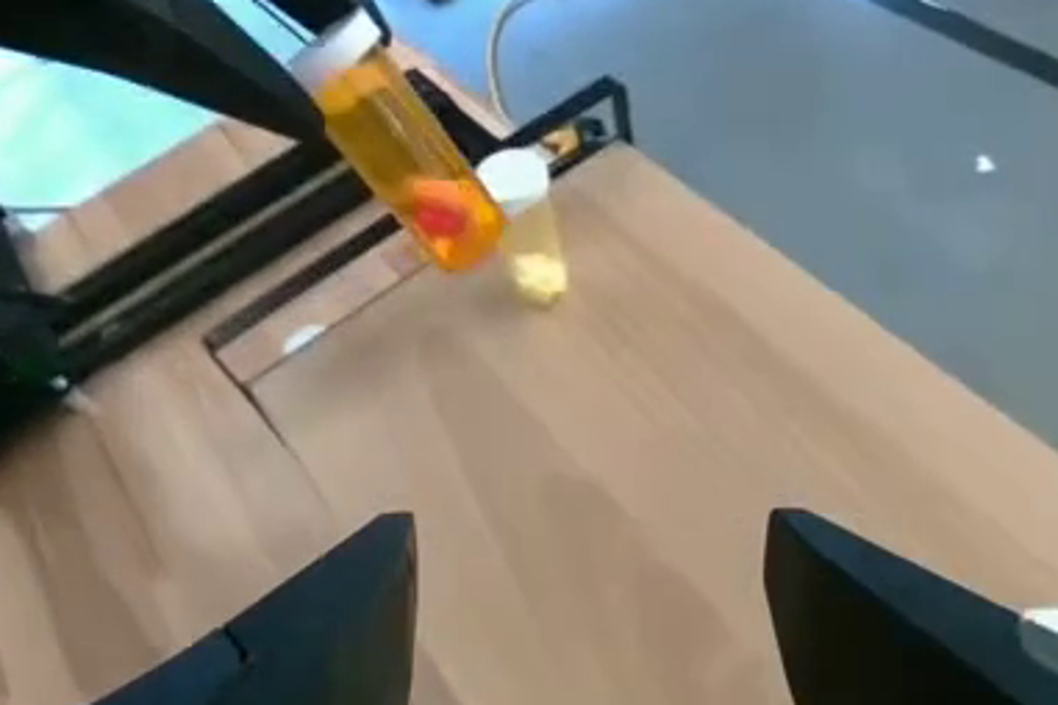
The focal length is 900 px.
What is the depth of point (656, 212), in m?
0.377
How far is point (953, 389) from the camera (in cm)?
30.0
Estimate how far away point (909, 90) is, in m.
1.767
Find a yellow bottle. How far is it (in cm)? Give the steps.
Location: (381, 129)
Opposite edges: (361, 175), (437, 124)
Apparent size = √((437 − 361)² + (175 − 124)²) = 92 px
Actual size ≈ 2.0 cm
Distance from the camera = focal length × actual size / apparent size = 900 × 2.0 / 92 = 19.6 cm
